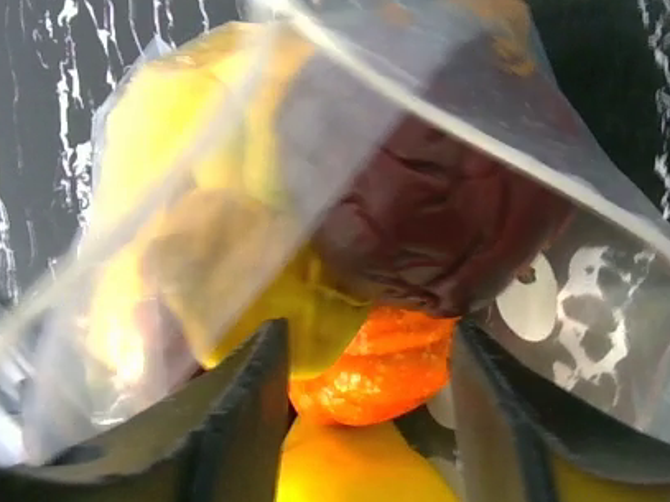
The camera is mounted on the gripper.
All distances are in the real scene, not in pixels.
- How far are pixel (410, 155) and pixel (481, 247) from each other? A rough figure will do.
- 3cm
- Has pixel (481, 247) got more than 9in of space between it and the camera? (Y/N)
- N
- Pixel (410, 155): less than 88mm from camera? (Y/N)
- N
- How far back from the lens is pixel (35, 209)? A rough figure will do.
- 44cm
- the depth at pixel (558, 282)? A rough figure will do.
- 20cm
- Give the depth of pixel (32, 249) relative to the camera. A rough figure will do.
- 46cm
